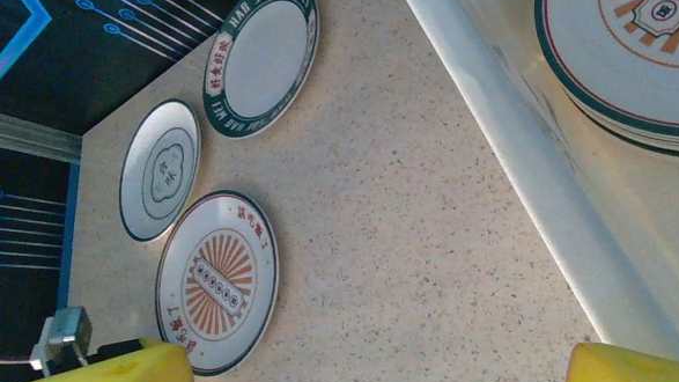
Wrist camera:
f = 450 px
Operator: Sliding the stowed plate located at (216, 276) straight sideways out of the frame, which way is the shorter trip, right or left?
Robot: left
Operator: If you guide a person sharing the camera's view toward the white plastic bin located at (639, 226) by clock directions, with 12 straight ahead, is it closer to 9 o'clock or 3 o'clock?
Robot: 3 o'clock
